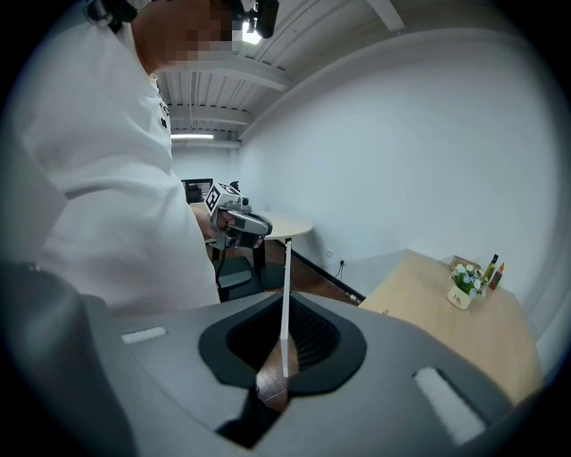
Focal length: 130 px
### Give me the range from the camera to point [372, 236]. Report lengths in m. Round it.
about 1.1 metres

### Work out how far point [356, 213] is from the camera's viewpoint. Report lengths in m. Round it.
about 1.3 metres

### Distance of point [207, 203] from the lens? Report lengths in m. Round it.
about 0.3 metres

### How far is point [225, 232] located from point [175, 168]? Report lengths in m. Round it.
about 5.6 metres

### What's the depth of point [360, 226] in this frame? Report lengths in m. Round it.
about 1.2 metres

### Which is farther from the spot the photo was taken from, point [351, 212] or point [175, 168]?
point [175, 168]

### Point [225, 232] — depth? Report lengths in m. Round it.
about 0.3 metres

